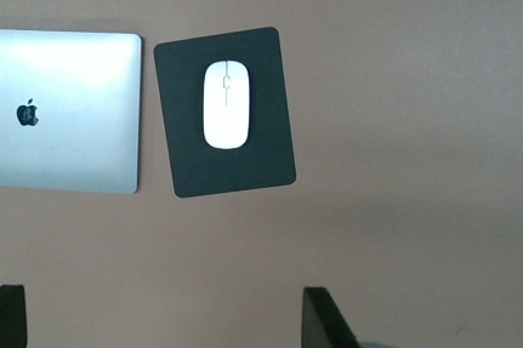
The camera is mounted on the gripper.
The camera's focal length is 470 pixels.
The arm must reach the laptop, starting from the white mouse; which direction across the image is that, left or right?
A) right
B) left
B
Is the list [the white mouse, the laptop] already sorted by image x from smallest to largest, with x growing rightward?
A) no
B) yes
A
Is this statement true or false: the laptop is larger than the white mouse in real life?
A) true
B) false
A
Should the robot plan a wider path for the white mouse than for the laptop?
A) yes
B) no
B
